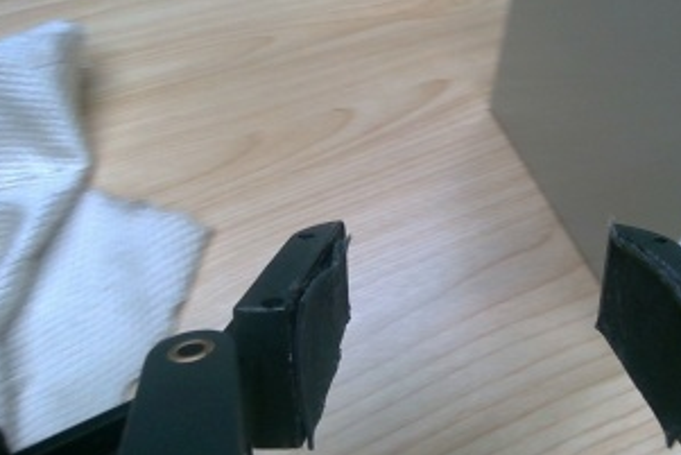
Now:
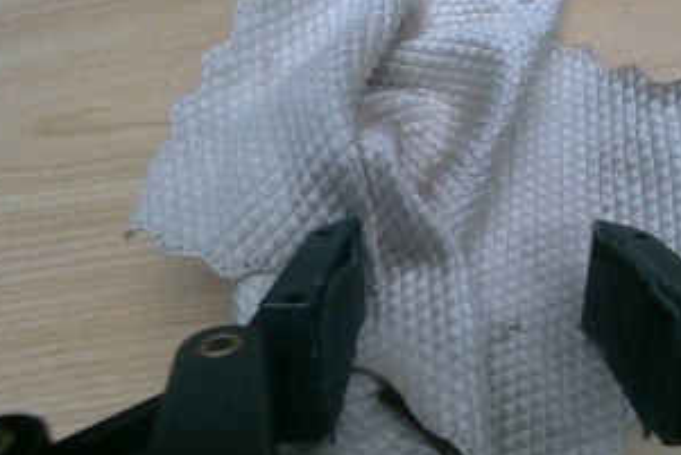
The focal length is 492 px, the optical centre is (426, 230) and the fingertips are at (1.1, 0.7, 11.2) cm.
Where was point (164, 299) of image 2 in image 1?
out of view
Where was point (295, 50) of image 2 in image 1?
out of view
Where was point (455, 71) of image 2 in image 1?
out of view
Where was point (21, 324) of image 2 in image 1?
out of view
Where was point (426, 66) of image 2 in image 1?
out of view
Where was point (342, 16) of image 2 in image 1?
out of view
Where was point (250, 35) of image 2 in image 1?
out of view
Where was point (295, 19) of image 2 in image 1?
out of view
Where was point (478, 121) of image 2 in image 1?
[4, 253]
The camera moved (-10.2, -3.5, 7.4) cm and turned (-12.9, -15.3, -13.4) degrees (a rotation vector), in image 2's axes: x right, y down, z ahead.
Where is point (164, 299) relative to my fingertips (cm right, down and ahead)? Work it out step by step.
Match in image 1: out of view, so can't triangulate
Depth ≈ 11.9 cm
Right of the camera = (x - centre x) · depth / focal length = (164 - 426) · 11.9 / 492 = -6.3 cm
Down from the camera = (y - centre y) · depth / focal length = (299 - 230) · 11.9 / 492 = 1.7 cm
Offset = (right, down, depth) - fingertips = (-6.3, 1.7, 11.9) - (1.1, 0.7, 11.2) = (-7.4, 1.0, 0.7) cm
Is that point where the fingertips would close? no
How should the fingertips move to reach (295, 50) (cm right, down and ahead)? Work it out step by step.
Match in image 1: out of view, so can't triangulate
Depth ≈ 10.3 cm
Right of the camera = (x - centre x) · depth / focal length = (295 - 426) · 10.3 / 492 = -2.7 cm
Down from the camera = (y - centre y) · depth / focal length = (50 - 230) · 10.3 / 492 = -3.8 cm
Offset = (right, down, depth) - fingertips = (-2.7, -3.8, 10.3) - (1.1, 0.7, 11.2) = (-3.8, -4.5, -0.9) cm
Is that point where the fingertips would close? no
